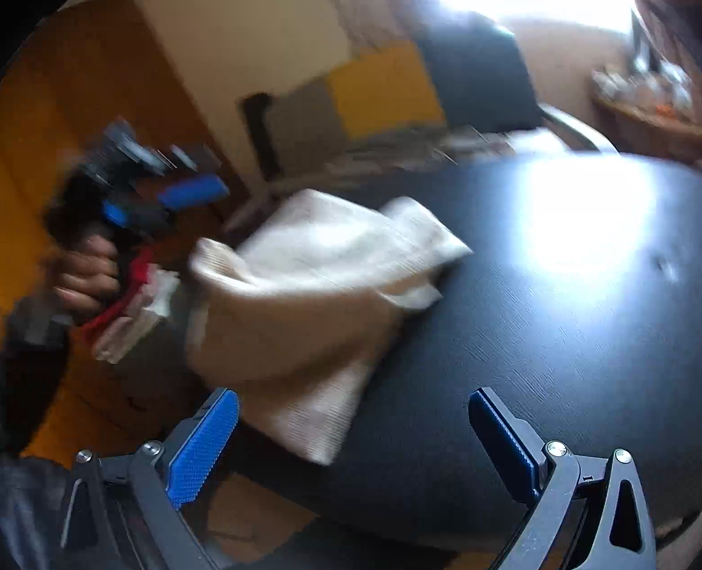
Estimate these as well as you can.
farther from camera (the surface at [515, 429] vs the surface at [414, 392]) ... the surface at [414, 392]
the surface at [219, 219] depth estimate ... 132.3 cm
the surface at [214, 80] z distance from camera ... 105.9 cm
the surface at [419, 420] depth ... 18.1 cm
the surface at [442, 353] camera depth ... 21.4 cm
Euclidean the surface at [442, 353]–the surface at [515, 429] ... 14.4 cm
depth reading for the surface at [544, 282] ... 21.3 cm
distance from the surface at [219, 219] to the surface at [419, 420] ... 143.5 cm
